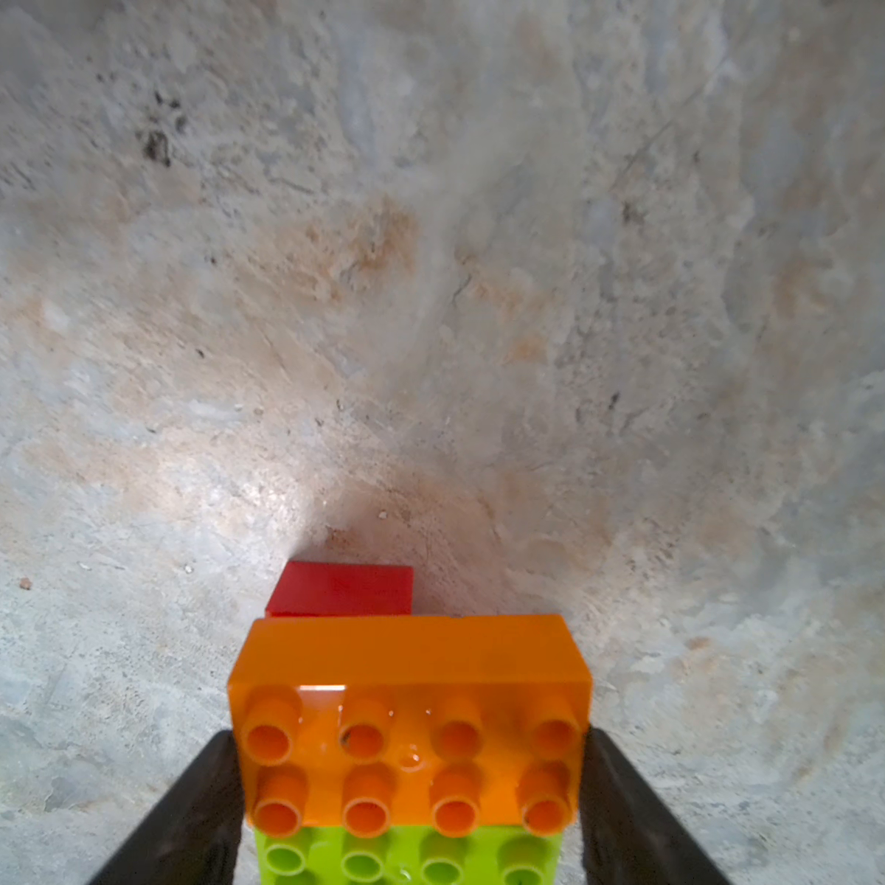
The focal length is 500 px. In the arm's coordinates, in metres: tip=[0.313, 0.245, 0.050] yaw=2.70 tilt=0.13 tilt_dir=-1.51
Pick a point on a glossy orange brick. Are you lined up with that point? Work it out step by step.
Glossy orange brick: at (402, 660)
Where the gripper would land: (403, 751)
Offset right in the picture ≈ 0.000 m
Offset up in the picture ≈ 0.020 m
Picture right, in the arm's axes = (cos(yaw), sin(yaw)) = (cos(2.70), sin(2.70)) = (-0.904, 0.427)
Picture up, in the arm's axes = (-sin(yaw), cos(yaw)) = (-0.427, -0.904)
Move = offset right × picture right + offset up × picture up = 0.000 × (-0.904, 0.427) + 0.020 × (-0.427, -0.904) = (-0.009, -0.018) m
Target = tip + move = (0.313, 0.245) + (-0.009, -0.018) = (0.304, 0.227) m
Distance to move = √((-0.009)² + (-0.018)²) = 0.02012 m
Lined up (within 0.02 m)? 0.02012 ≥ 0.02, so no
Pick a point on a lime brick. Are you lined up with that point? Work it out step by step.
Lime brick: at (402, 858)
Where the gripper would land: (403, 751)
Offset right in the picture ≈ 0.000 m
Offset up in the picture ≈ -0.017 m
Picture right, in the arm's axes = (cos(yaw), sin(yaw)) = (cos(2.70), sin(2.70)) = (-0.904, 0.427)
Picture up, in the arm's axes = (-sin(yaw), cos(yaw)) = (-0.427, -0.904)
Move = offset right × picture right + offset up × picture up = 0.000 × (-0.904, 0.427) + (-0.017) × (-0.427, -0.904) = (0.007, 0.015) m
Target = tip + move = (0.313, 0.245) + (0.007, 0.015) = (0.320, 0.260) m
Distance to move = √(0.007² + 0.015²) = 0.017 m
Lined up (within 0.02 m)? 0.017 < 0.02, so yes
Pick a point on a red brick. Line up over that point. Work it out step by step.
Red brick: at (341, 589)
Where the gripper would land: (403, 751)
Offset right in the picture ≈ -0.017 m
Offset up in the picture ≈ 0.013 m
Picture right, in the arm's axes = (cos(yaw), sin(yaw)) = (cos(2.70), sin(2.70)) = (-0.904, 0.427)
Picture up, in the arm's axes = (-sin(yaw), cos(yaw)) = (-0.427, -0.904)
Move = offset right × picture right + offset up × picture up = -0.017 × (-0.904, 0.427) + 0.013 × (-0.427, -0.904) = (0.010, -0.019) m
Target = tip + move = (0.313, 0.245) + (0.010, -0.019) = (0.323, 0.226) m
Distance to move = √(0.010² + (-0.019)²) = 0.021 m
Already lined up (within 0.02 m)? 0.021 ≥ 0.02, so no
